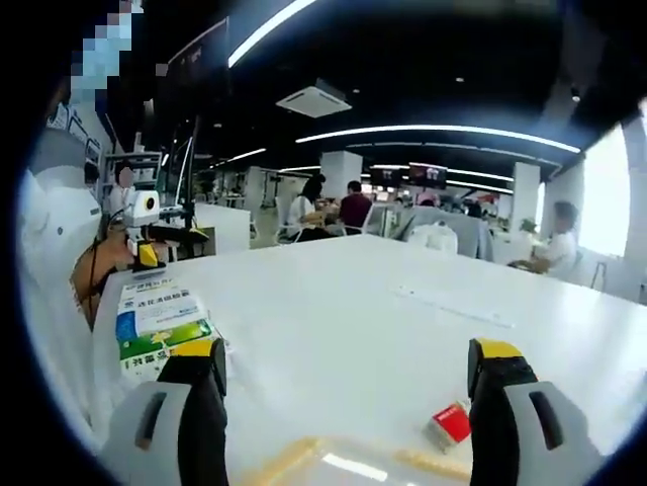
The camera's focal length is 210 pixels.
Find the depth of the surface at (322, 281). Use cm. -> 49.0
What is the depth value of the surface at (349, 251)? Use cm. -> 79.3
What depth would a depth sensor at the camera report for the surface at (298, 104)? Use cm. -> 288.7
